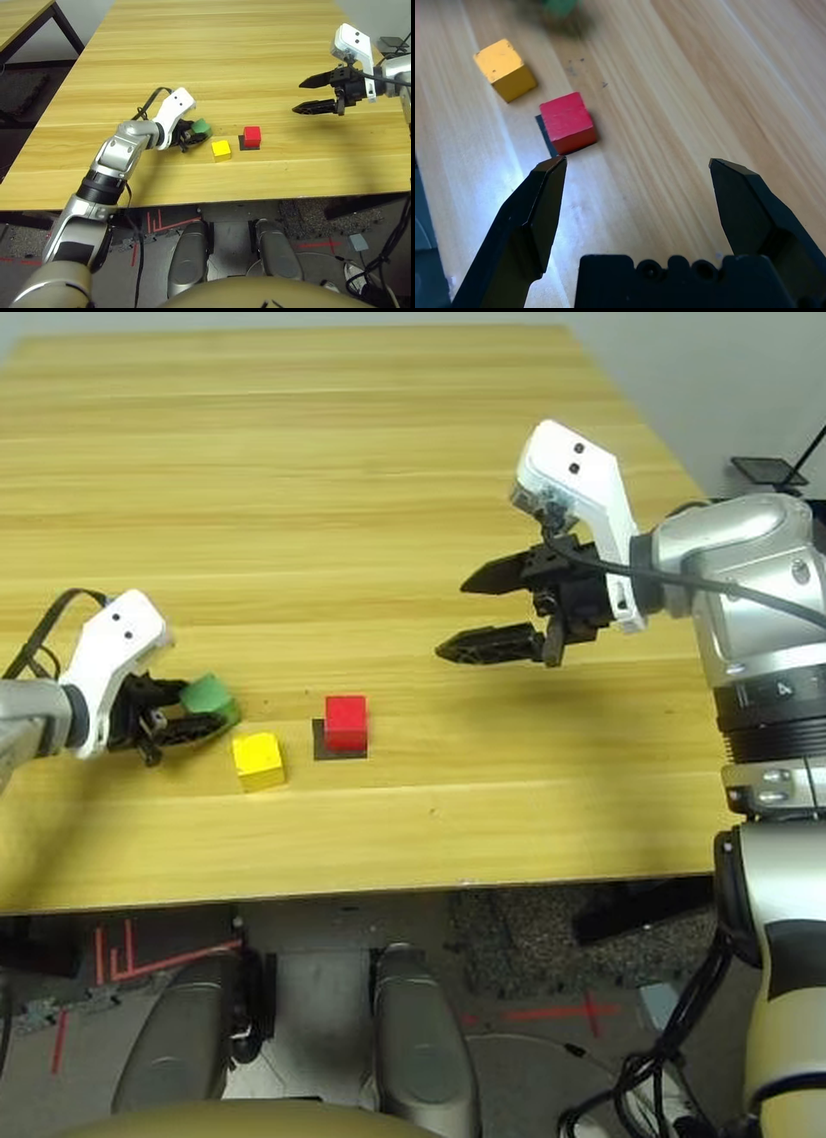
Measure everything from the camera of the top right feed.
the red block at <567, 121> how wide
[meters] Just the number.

0.041

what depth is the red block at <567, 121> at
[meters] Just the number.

0.227

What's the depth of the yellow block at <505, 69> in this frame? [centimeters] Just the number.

24.4

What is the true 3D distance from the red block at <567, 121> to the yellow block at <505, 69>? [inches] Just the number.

3.3

